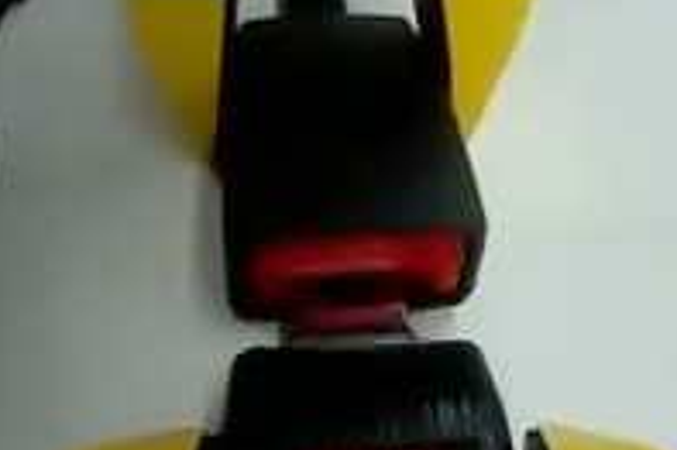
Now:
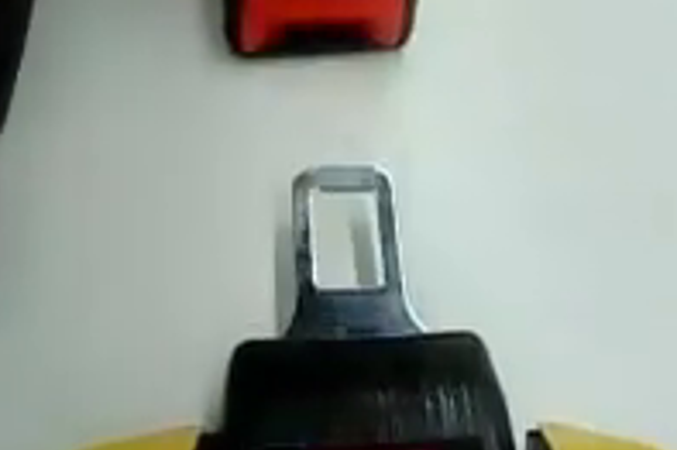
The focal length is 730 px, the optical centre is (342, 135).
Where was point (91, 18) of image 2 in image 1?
[59, 226]
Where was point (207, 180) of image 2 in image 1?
out of view
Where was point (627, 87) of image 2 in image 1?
out of view
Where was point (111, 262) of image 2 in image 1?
out of view
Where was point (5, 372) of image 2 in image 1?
out of view
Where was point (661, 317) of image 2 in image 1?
out of view
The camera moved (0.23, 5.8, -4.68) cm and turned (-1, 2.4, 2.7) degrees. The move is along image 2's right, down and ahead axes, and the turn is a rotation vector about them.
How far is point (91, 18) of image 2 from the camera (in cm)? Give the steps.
Match in image 1: (59, 226)
Lens distortion: too large to triangulate
Depth ≈ 21.1 cm
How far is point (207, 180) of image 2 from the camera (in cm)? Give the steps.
Match in image 1: out of view, so can't triangulate
Depth ≈ 17.7 cm
